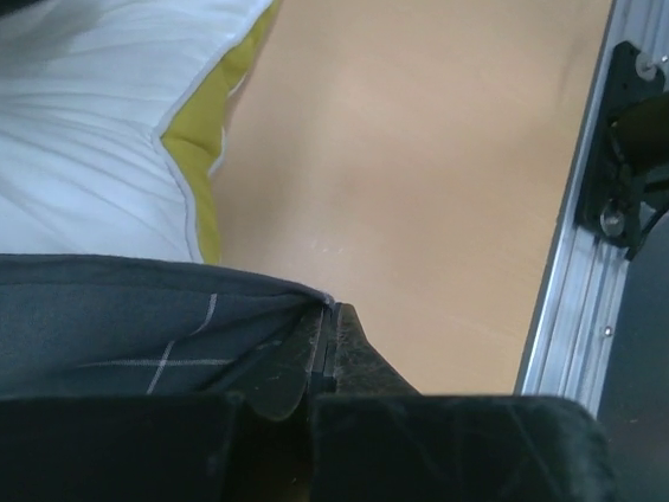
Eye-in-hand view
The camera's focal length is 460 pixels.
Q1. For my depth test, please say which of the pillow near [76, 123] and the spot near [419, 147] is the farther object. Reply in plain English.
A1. Out of the pillow near [76, 123] and the spot near [419, 147], the one further from the camera is the spot near [419, 147].

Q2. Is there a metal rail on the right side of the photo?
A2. Yes, a silvery metal rail runs along the right side.

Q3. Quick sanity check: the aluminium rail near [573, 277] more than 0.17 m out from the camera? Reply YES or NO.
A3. YES.

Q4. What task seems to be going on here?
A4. Handling a dark cloth

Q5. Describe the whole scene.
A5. A dark gripper at the bottom edge is holding a dark grey fabric with light stitched lines over a plain tan surface. A white, pillow-like item with a yellow-green side panel lies at the upper left. A silvery metal rail with a black fitting attached runs along the right.

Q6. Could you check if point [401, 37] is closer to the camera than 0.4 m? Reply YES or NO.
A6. YES.

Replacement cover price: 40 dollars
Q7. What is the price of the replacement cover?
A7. The replacement cover costs 40 dollars.

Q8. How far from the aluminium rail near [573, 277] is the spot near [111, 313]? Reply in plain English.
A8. The spot near [111, 313] and the aluminium rail near [573, 277] sit about 0.367 m from each other.

